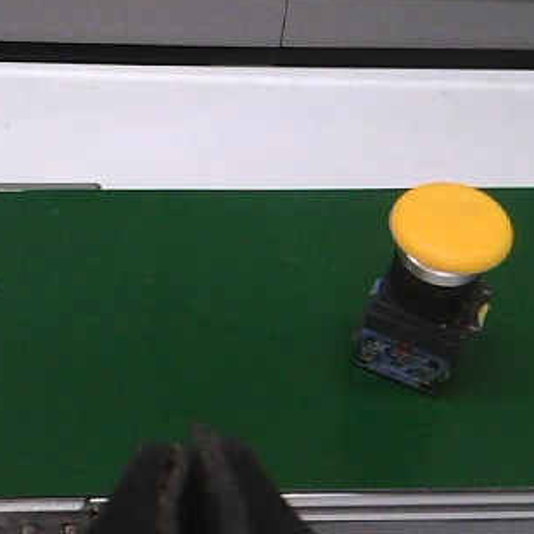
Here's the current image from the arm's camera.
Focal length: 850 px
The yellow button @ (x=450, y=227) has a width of 1.5 in.
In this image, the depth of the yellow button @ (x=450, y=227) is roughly 10.8 in.
